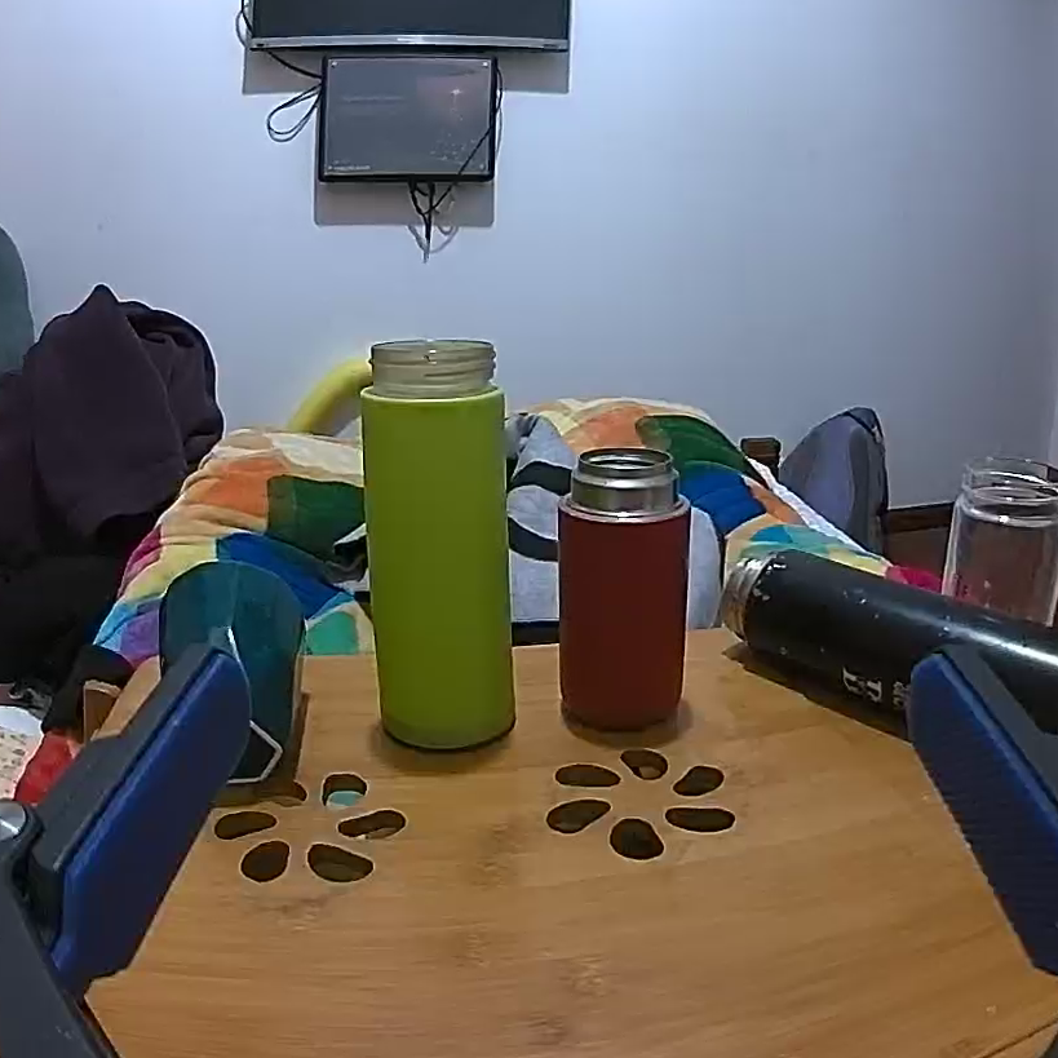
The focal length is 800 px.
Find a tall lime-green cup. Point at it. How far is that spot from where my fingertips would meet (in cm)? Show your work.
Where the fingertips would meet: pixel (580, 635), depth ≈ 13.1 cm
Tall lime-green cup: pixel (433, 399), depth ≈ 31.9 cm
Forward = object depth − fingertip depth = 31.9 − 13.1 = 18.8 cm
Right of the fingertips ≈ -6.0 cm
Down from the fingertips ≈ -4.6 cm
Straight-line distance = √(forward² + right² + down²) = √(18.8² + (-6.0)² + (-4.6)²) = 20.3 cm
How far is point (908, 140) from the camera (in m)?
2.052
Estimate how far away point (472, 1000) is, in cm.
19.9
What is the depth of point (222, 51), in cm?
160.4
